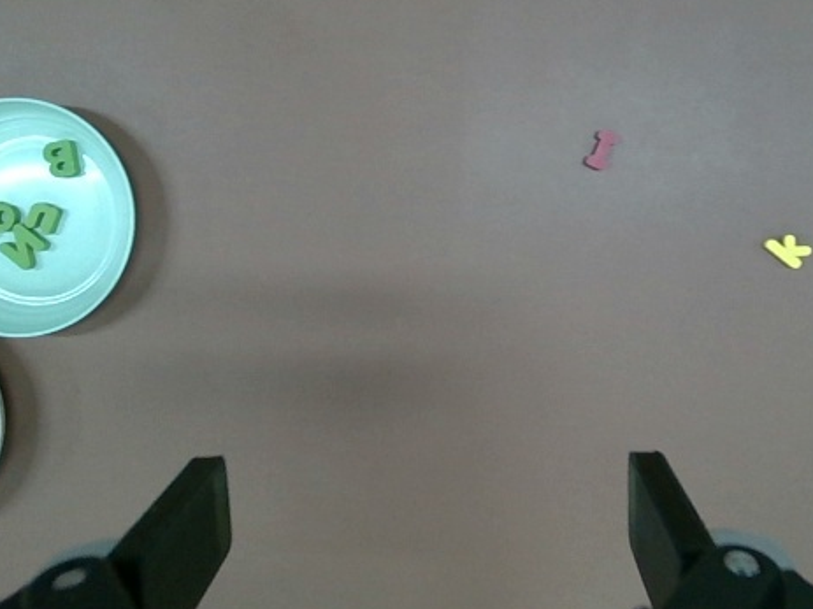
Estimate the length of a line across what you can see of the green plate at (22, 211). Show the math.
Physical size ≈ 19.7 cm
Opposite edges: (22, 99), (22, 336)
Size in the image = 336 - 99 = 237 px
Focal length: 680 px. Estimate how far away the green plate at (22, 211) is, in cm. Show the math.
Distance from the camera = focal length * physical size / size in the image = 680 * 19.7 / 237 = 56.5 cm
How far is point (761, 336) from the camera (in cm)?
56.8
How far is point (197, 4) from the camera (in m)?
0.575
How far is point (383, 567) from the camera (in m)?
0.580
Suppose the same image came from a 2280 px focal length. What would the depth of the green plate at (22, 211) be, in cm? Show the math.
Distance from the camera = focal length * physical size / size in the image = 2280 * 19.7 / 237 = 189.5 cm
